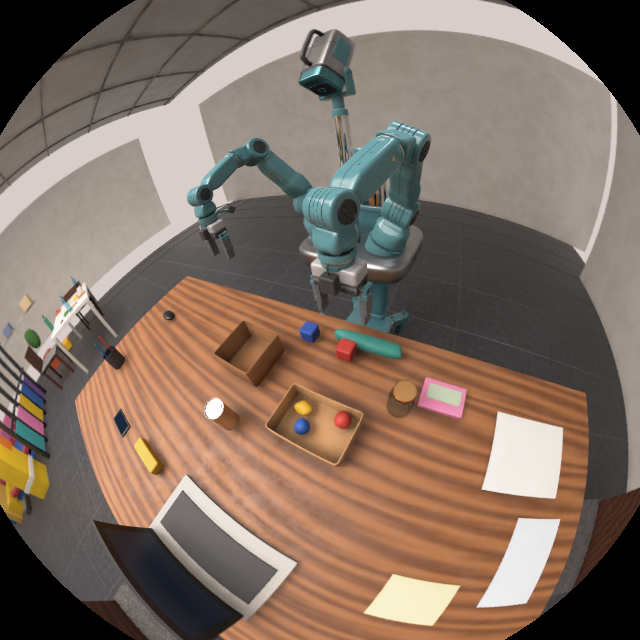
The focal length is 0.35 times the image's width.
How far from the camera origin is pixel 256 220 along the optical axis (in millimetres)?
4016

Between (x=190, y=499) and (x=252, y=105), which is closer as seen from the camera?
(x=190, y=499)

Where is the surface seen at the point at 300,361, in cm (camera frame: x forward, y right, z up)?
(68.0, -6.0, -12.9)

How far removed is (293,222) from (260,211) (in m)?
1.487

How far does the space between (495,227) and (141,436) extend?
4.655 m

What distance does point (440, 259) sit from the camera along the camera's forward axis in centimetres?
220.5

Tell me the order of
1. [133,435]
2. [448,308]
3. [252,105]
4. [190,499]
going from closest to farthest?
[190,499], [133,435], [448,308], [252,105]

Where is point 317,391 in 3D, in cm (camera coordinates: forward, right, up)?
(60.0, -0.7, -20.0)

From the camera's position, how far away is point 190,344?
31.77 inches

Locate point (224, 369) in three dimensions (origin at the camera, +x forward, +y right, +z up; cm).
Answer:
(69.8, -32.5, -16.8)

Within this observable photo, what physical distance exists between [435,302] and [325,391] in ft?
5.170

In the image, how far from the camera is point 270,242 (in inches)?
121.54

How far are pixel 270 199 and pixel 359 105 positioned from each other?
326.5cm

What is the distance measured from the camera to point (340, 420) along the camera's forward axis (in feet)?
1.607

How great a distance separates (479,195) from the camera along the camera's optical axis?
9.814 ft

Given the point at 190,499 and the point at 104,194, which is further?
the point at 104,194

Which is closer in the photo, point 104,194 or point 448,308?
point 448,308

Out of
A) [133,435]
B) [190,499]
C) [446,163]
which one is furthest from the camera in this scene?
[446,163]

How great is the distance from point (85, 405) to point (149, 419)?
23.86 inches

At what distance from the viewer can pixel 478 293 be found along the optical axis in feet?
5.762

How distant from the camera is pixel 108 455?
0.459m

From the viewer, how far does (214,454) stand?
19.39 inches

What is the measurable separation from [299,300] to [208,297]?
1.094 meters
